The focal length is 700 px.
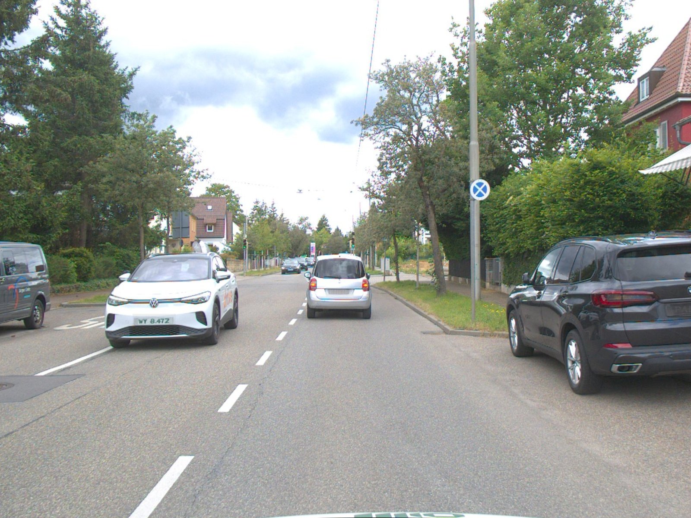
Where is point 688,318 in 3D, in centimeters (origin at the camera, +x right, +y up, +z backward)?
(329, -54, -656)

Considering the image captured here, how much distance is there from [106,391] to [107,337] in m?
6.50

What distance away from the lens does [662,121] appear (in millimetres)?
30903

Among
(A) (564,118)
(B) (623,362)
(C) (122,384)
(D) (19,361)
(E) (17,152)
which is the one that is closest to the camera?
(B) (623,362)

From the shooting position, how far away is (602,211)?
16721 mm

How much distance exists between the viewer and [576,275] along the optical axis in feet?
26.2

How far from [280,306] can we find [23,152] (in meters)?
11.3

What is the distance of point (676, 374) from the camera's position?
24.6ft

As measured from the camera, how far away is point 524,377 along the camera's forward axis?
9.16 m

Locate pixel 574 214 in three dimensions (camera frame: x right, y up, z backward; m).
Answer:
(5.76, 1.06, -17.34)

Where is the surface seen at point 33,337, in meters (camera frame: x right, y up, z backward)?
(-6.93, -1.66, -15.79)

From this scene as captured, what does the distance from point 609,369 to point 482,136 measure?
1629cm

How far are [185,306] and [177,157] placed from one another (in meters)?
19.0

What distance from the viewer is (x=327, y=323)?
1686cm

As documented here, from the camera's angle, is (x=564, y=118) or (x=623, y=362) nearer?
(x=623, y=362)

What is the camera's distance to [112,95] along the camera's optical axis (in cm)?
3691

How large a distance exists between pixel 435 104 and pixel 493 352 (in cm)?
1413

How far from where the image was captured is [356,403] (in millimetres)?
7644

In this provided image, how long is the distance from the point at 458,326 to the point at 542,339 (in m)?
3.32

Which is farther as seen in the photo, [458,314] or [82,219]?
[82,219]

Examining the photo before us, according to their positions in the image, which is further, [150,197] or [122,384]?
[150,197]

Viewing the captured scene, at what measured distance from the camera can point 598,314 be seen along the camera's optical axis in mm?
7288

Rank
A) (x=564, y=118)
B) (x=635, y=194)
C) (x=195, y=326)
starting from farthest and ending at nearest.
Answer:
1. (x=564, y=118)
2. (x=635, y=194)
3. (x=195, y=326)
